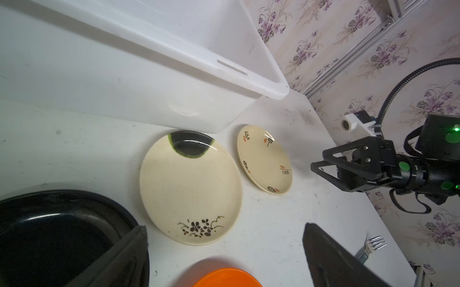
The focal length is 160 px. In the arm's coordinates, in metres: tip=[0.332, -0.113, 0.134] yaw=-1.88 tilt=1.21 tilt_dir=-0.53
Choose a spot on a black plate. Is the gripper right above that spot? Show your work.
Black plate: at (61, 227)
Where the gripper would land: (168, 258)
Gap right in the image ≈ -0.098 m
Gap up in the image ≈ 0.016 m
Image right, in the arm's axes = (cos(yaw), sin(yaw)) = (cos(-1.88), sin(-1.88)) = (-0.304, -0.953)
Image up, in the arm's axes = (-sin(yaw), cos(yaw)) = (0.953, -0.304)
Move = gap right × image right + gap up × image up = -0.098 × (-0.304, -0.953) + 0.016 × (0.953, -0.304) = (0.045, 0.089) m
New position = tip + move = (0.332, -0.113) + (0.045, 0.089) = (0.377, -0.024) m
Distance to move = √(0.045² + 0.089²) = 0.100 m
Lined up (within 0.02 m)? 0.100 ≥ 0.02, so no
